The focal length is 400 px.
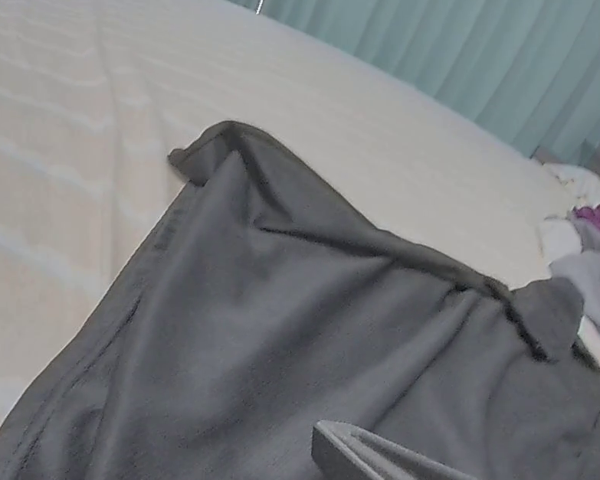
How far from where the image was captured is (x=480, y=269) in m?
0.459

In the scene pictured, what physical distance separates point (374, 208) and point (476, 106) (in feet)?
4.860

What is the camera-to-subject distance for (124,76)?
0.387 meters

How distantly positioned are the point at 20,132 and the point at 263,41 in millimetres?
739

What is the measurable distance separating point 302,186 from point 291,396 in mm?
160

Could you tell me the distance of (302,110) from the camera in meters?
0.558

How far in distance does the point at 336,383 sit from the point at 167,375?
0.101 meters

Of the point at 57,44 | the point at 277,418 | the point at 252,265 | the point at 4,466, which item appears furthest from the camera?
the point at 57,44

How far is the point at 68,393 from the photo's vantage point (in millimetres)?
129

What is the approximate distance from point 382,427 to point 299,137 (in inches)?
13.49

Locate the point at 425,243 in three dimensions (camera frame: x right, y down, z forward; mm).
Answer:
(131, 3, 432)

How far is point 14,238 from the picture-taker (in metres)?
0.179

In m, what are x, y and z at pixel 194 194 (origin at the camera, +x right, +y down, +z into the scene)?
(-0.074, -0.033, 0.279)

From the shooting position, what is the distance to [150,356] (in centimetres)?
15.2

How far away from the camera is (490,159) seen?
1.000 meters

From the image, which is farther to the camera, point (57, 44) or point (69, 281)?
point (57, 44)

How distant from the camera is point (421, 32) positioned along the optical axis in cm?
150.7

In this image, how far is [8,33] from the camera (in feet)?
1.201

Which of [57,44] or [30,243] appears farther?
[57,44]

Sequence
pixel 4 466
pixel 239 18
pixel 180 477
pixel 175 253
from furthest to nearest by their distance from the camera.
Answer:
pixel 239 18 → pixel 175 253 → pixel 180 477 → pixel 4 466

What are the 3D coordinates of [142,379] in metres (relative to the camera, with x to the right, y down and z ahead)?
(-0.058, 0.056, 0.142)

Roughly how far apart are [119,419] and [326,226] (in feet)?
0.697

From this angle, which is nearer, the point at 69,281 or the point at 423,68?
the point at 69,281
